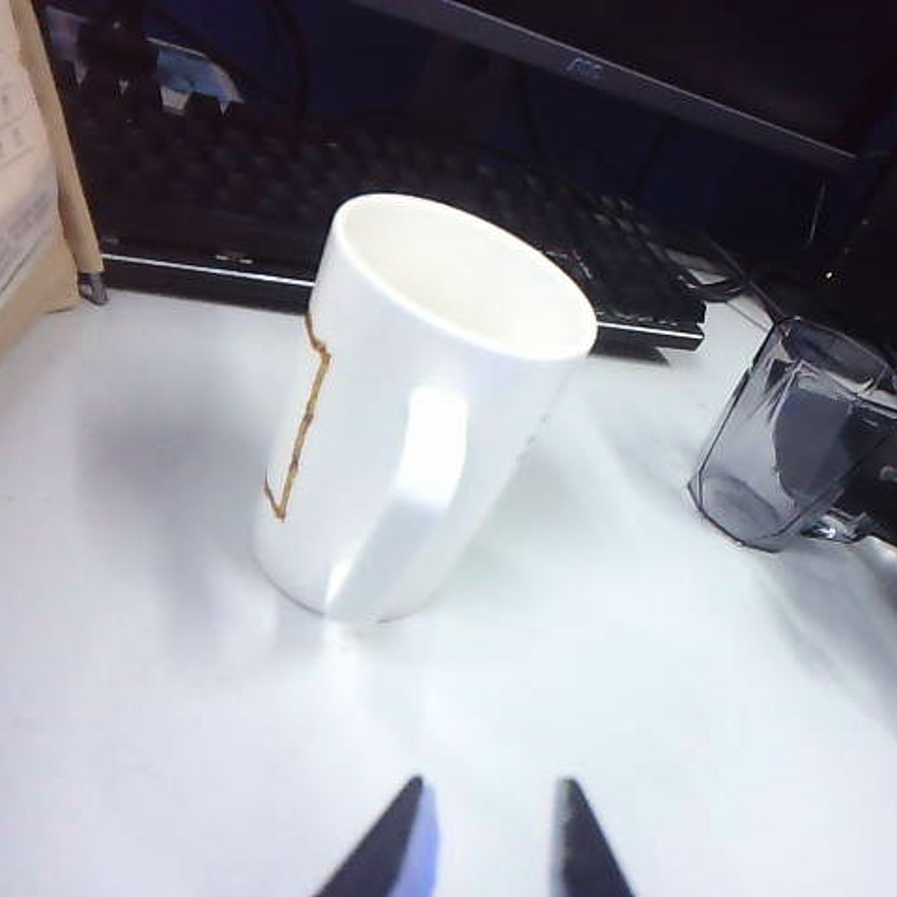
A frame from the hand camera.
Projected onto the approach axis, the distance from the fingertips to the handle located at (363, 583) comes to 12.9 cm.
Right now, the white ceramic cup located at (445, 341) is 14.4 cm from the gripper tips.
Compared with the fingertips, the handle sits off to the side by 5.3 cm left.
